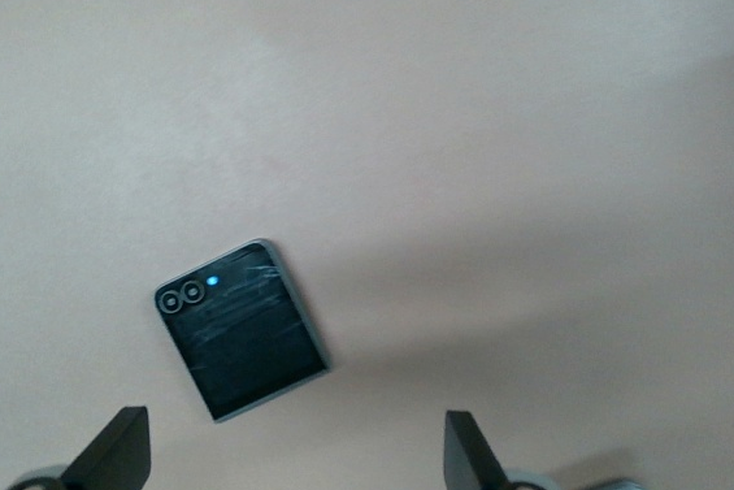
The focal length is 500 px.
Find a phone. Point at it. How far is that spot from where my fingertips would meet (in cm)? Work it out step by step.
Where the fingertips would meet: at (301, 423), depth ≈ 16.4 cm
Phone: at (234, 315), depth ≈ 28.8 cm
Ahead = object depth - fingertip depth = 28.8 - 16.4 = 12.4 cm
Right of the fingertips ≈ -4.7 cm
Down from the fingertips ≈ -1.7 cm
Total distance = √(ahead² + right² + down²) = √(12.4² + (-4.7)² + (-1.7)²) = 13.4 cm
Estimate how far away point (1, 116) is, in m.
0.284
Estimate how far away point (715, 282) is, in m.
0.285
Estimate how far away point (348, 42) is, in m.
0.277
